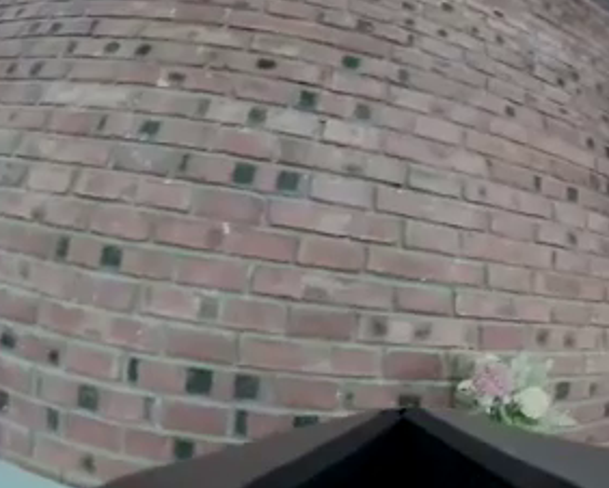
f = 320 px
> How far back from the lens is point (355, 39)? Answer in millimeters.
about 638 mm
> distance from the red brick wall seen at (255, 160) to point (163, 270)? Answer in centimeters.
about 24.2 cm
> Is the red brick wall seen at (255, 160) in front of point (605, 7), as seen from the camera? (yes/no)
yes
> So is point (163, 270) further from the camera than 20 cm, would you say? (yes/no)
yes
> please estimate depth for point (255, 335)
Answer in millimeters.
about 523 mm
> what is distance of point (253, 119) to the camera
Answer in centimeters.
about 59.3 cm
